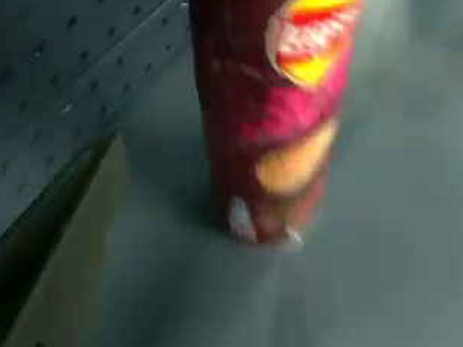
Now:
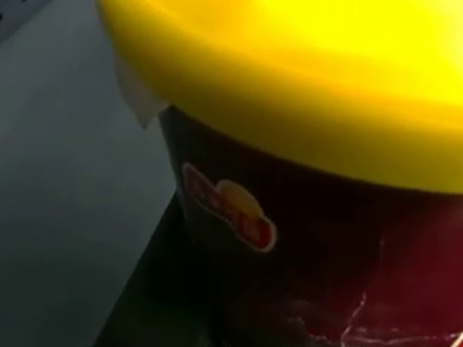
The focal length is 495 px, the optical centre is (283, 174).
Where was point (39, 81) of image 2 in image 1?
hidden
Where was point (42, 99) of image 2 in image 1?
hidden
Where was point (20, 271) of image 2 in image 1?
hidden
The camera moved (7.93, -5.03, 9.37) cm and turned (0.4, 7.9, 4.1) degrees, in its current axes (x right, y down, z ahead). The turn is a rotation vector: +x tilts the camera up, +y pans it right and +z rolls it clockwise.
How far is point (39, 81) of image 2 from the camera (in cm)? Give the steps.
Match in image 1: hidden, so can't triangulate
Depth by eye: about 31.1 cm
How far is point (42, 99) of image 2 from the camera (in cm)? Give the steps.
Match in image 1: hidden, so can't triangulate
Depth by eye: about 30.1 cm
